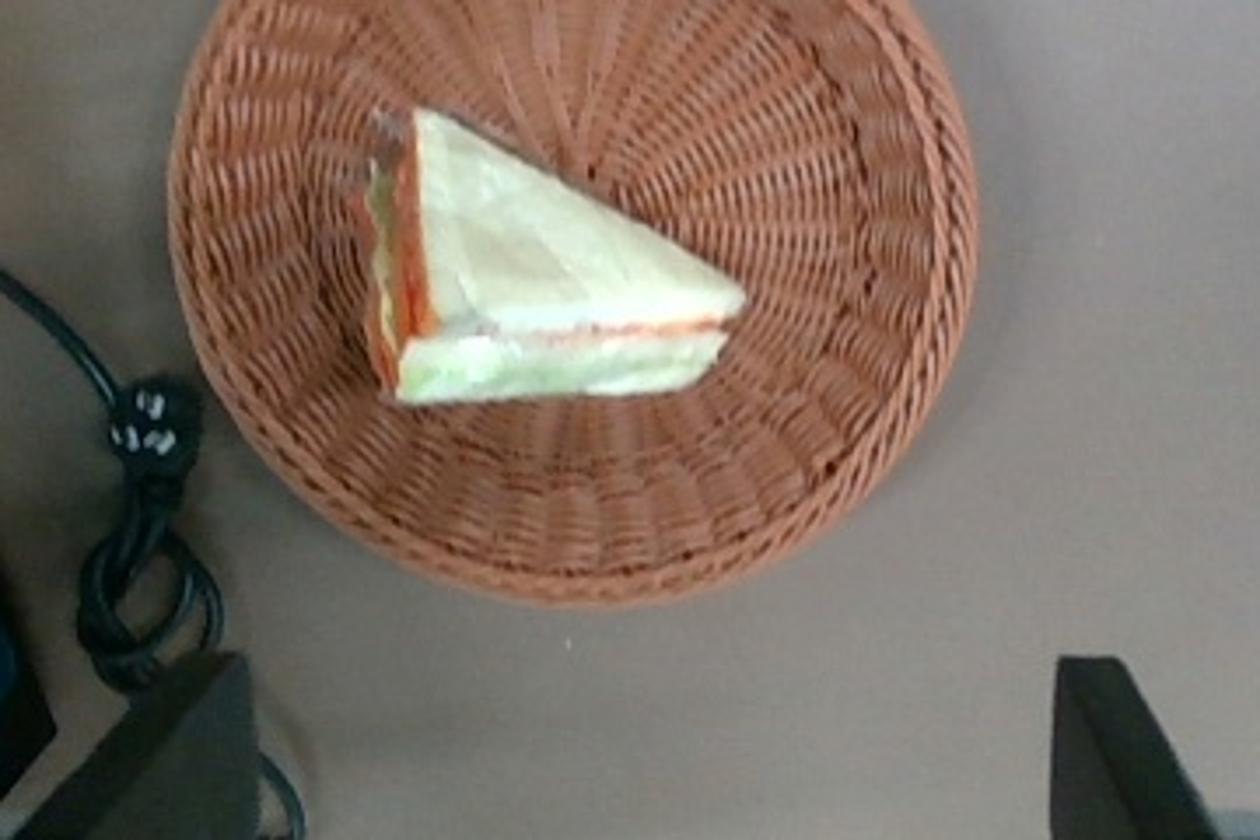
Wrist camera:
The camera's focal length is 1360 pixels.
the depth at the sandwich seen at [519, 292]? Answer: approx. 44.5 cm
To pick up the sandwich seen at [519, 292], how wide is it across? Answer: approx. 12.4 cm
